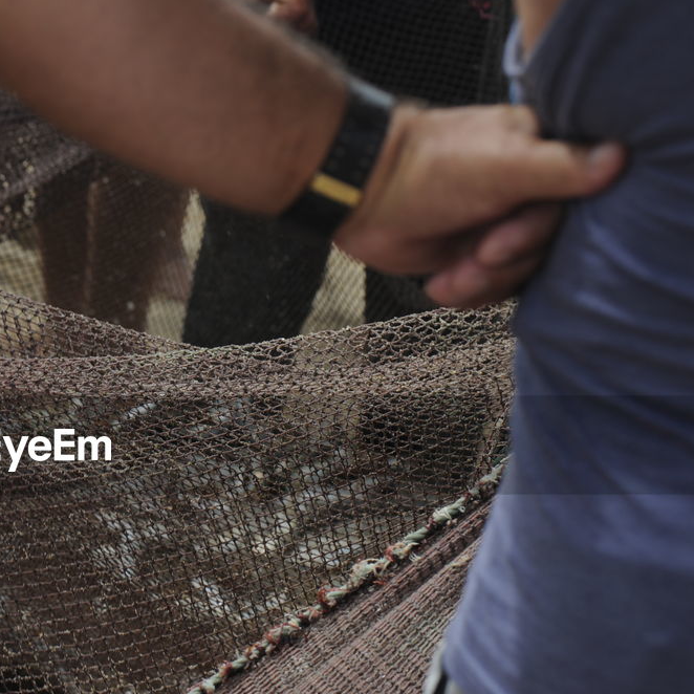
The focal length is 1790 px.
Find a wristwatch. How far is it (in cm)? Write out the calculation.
Position in the image: (345, 163)
Edge pixels: (310, 232), (382, 90)
Size in pixels = sqrt((382 - 310)^2 + (232 - 90)^2) = 159 px
True size ≈ 7.0 cm
Depth = focal length * true size / size in pixels = 1790 * 7.0 / 159 = 78.8 cm
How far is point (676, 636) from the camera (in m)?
0.72
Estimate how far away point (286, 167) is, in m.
0.80
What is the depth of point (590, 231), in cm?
74.9
